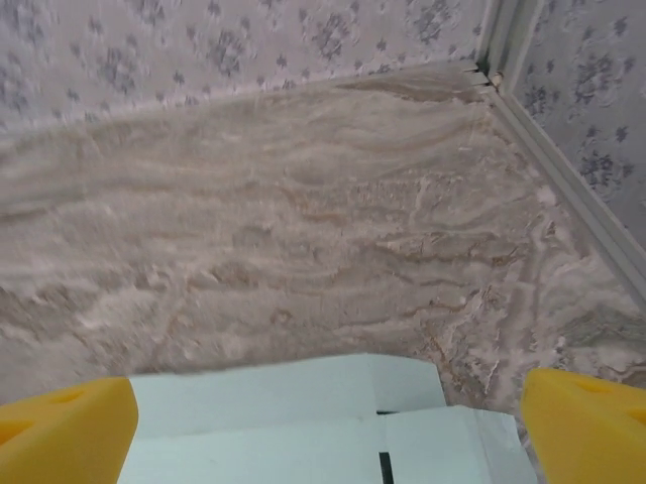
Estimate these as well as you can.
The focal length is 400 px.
Point <449, 389> sits 23.5 centimetres from the camera.
From the lens, point <180, 98> is about 45.1 centimetres away.
The depth of point <493, 293> is 27.1 centimetres.
Point <260, 57> is at a depth of 43.4 centimetres.
In camera coordinates, point <306, 201> has a depth of 33.3 centimetres.
The picture puts point <577, 163> at a depth of 38.3 centimetres.
In this image, the depth of point <315, 194> is roughly 33.8 centimetres.
